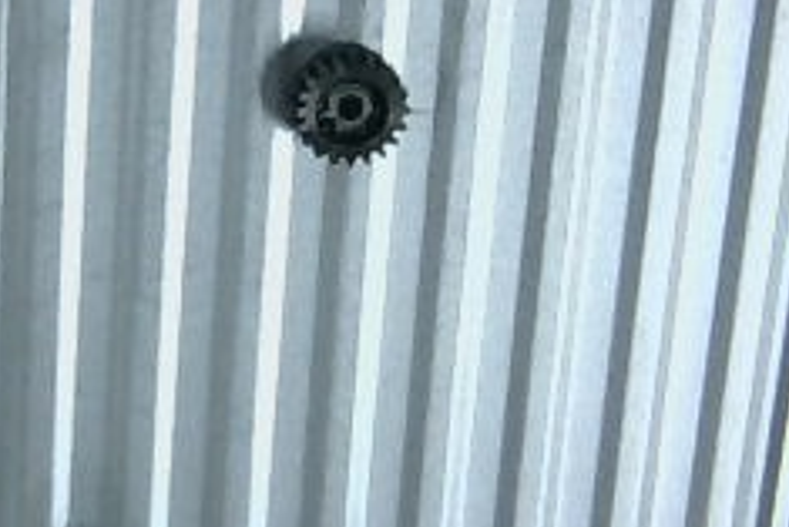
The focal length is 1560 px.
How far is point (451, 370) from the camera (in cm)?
31.3
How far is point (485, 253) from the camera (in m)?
0.309
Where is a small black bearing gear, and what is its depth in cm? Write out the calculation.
Location: (347, 95)
Opposite edges: (303, 62), (389, 147)
Span in the image = sqrt((389 - 303)^2 + (147 - 62)^2) = 121 px
True span ≈ 2.3 cm
Distance from the camera = focal length * true span / span in the image = 1560 * 2.3 / 121 = 29.7 cm
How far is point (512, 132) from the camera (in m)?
0.304
